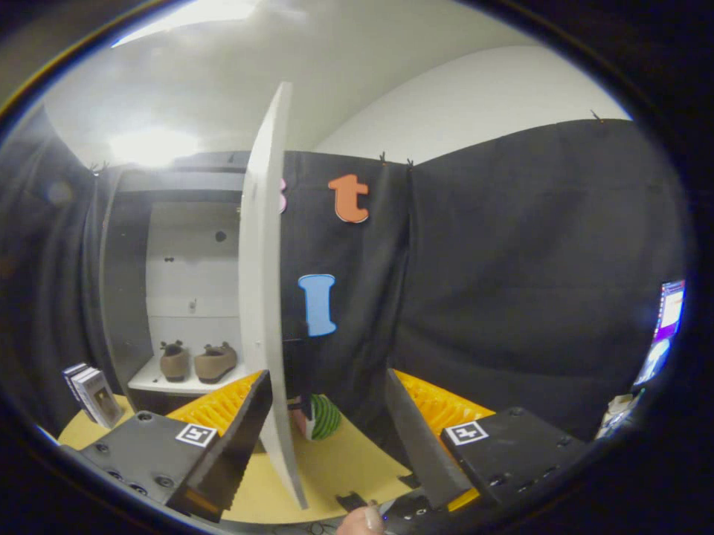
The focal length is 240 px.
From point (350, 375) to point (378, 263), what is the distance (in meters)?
0.630

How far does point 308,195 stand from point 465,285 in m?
0.805

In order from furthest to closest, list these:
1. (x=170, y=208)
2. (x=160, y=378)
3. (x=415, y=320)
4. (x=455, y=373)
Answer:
(x=415, y=320) → (x=455, y=373) → (x=170, y=208) → (x=160, y=378)

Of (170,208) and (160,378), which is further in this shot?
(170,208)

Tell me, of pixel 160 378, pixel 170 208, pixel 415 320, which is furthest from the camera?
pixel 415 320

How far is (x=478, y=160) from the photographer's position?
33.29 inches

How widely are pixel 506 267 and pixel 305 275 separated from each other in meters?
0.803

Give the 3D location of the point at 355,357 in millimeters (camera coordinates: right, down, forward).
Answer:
(-3, 484, 1081)

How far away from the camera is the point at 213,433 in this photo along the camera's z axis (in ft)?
0.192

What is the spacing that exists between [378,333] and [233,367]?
0.712 metres

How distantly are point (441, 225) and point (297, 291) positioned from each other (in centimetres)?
70.0

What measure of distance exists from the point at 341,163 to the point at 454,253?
28.46 inches

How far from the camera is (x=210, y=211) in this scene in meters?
0.694

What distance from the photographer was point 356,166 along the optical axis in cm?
113.0

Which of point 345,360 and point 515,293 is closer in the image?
point 515,293

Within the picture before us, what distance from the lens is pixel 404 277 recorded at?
3.742ft

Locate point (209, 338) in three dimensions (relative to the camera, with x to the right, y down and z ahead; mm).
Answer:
(-485, 268, 667)

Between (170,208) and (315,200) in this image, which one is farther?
(315,200)

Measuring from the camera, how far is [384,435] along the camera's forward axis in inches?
42.88

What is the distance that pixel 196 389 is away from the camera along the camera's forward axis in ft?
1.352

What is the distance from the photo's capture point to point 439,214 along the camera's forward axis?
1.016m

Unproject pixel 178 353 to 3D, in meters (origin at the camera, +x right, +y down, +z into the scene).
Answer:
(-0.472, 0.260, 0.481)

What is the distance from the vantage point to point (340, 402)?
104.6 cm
